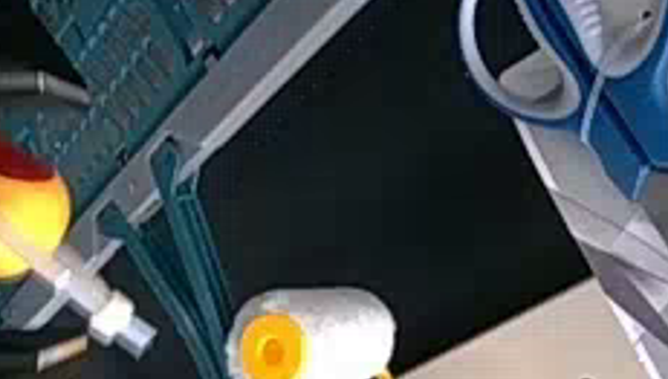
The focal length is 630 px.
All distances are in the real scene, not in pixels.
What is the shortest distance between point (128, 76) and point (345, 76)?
12.4cm

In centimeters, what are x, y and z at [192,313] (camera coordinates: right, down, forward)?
(-5.6, 4.9, 24.6)

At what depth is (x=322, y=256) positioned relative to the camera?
0.371m

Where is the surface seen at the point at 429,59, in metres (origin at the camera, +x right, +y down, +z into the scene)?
(0.048, -0.065, 0.316)

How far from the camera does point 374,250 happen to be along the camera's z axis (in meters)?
0.347

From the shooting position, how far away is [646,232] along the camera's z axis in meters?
0.177

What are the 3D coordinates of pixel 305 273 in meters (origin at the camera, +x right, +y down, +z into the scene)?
(-0.017, 0.051, 0.381)

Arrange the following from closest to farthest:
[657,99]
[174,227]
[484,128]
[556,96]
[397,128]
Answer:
[657,99]
[556,96]
[174,227]
[484,128]
[397,128]

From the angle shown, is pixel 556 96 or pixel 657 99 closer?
pixel 657 99

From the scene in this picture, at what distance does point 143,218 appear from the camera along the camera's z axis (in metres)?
0.260

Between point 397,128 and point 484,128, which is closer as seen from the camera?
point 484,128

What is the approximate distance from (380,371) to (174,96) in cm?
14.9

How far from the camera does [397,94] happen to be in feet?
1.081

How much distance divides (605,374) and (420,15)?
190 millimetres

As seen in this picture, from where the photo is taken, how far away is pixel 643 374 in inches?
9.96

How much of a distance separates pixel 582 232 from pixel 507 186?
0.354 ft

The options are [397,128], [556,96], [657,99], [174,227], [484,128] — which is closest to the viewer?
[657,99]

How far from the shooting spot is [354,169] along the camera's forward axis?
35.2 cm

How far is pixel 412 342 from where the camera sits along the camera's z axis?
33.5cm

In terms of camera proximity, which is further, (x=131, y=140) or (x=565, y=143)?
(x=131, y=140)

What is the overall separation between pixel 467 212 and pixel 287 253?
0.125m

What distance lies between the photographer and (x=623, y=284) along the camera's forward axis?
0.606ft

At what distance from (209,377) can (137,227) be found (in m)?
0.069
